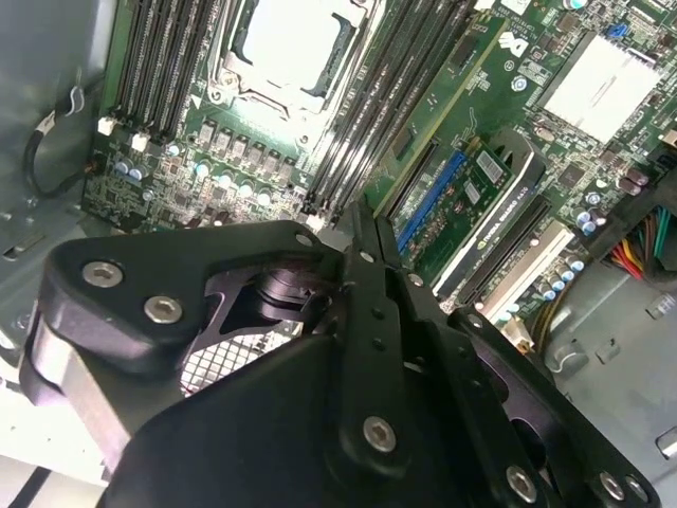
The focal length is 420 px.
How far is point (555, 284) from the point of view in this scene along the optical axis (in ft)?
0.927

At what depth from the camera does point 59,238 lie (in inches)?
8.81

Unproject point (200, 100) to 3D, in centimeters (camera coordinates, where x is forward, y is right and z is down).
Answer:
(24.4, -8.0, -8.8)

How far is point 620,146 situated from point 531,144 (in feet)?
0.293

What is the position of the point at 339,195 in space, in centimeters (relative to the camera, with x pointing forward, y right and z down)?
(26.7, 0.1, -3.5)

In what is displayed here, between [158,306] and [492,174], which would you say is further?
[492,174]

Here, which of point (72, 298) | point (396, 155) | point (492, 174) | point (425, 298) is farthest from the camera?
point (396, 155)

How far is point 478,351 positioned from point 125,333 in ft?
0.291

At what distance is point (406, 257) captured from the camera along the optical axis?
259 mm

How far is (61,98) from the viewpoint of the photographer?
217 millimetres

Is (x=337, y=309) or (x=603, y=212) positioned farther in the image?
(x=603, y=212)

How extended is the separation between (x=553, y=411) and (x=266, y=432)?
0.071 metres

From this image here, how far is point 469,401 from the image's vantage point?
3.15 inches

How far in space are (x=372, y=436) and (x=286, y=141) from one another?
21.4 cm

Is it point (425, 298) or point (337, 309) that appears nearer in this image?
point (337, 309)

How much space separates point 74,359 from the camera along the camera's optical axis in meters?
0.069

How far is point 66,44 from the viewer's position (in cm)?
20.3

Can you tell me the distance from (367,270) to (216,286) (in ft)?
0.143

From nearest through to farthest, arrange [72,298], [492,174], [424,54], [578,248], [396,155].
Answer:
[72,298], [492,174], [424,54], [396,155], [578,248]

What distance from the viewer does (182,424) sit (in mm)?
60

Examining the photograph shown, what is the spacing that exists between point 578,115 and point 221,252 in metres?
0.216

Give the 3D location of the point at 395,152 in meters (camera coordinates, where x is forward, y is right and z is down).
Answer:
(0.252, 0.035, -0.059)

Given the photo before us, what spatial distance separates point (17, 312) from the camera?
7.37 inches
